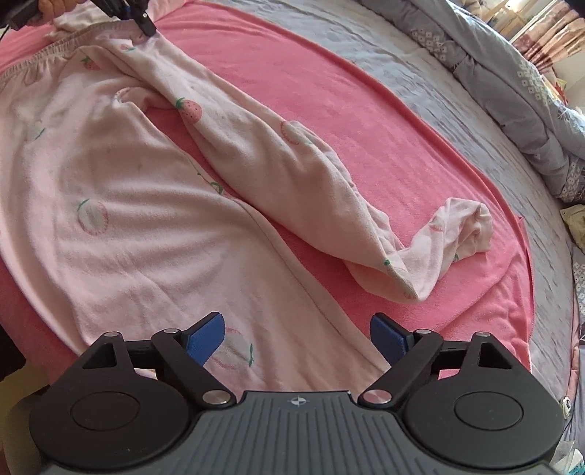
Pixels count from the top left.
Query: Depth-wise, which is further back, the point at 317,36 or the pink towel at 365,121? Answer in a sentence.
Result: Between the point at 317,36 and the pink towel at 365,121, the object deeper in the scene is the point at 317,36.
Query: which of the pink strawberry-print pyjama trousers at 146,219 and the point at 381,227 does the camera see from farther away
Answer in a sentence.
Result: Measured from the camera, the farther of the pink strawberry-print pyjama trousers at 146,219 and the point at 381,227 is the point at 381,227.
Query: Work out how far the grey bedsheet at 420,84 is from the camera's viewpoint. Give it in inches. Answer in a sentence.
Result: Looking through the camera, the grey bedsheet at 420,84 is about 17.9 inches away.
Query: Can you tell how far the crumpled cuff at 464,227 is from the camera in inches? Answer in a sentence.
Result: The estimated depth of the crumpled cuff at 464,227 from the camera is 11.3 inches.
